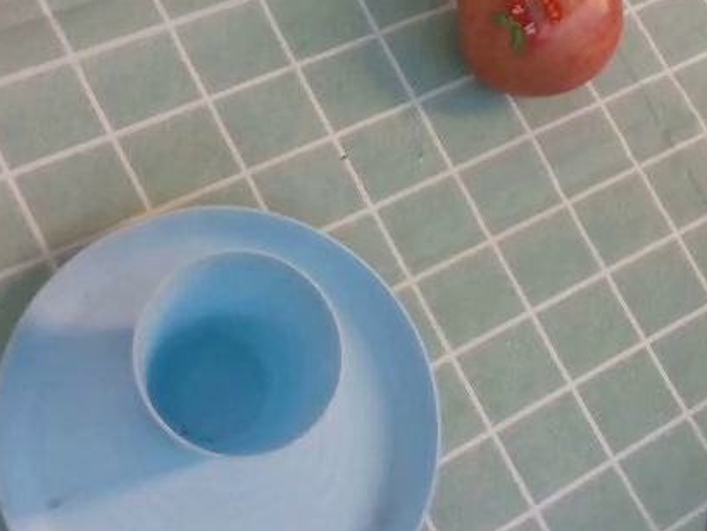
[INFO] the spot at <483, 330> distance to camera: 482 millimetres
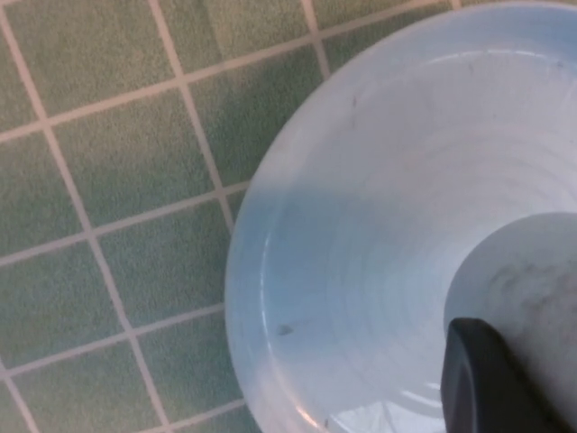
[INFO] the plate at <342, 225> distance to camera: 191 millimetres
